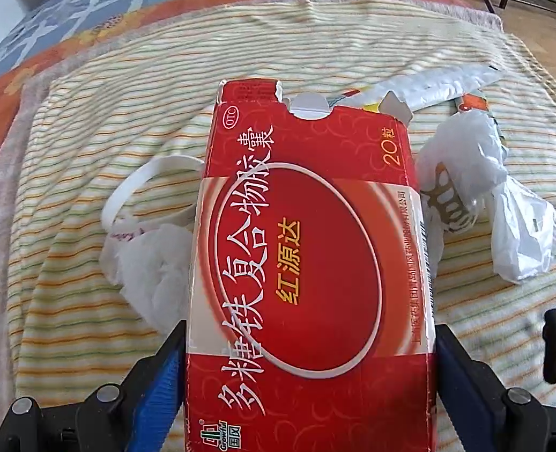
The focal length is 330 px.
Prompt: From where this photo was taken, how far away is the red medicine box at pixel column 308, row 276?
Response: Looks like 10.1 cm.

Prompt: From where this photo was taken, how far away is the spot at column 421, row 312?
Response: Looks like 9.5 cm.

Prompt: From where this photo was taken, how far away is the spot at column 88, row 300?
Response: Looks like 16.9 cm.

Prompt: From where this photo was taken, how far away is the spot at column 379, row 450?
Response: Looks like 7.8 cm.

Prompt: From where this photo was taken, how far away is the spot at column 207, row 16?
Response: Looks like 31.0 cm.

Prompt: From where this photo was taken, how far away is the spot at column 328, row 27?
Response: Looks like 29.6 cm.

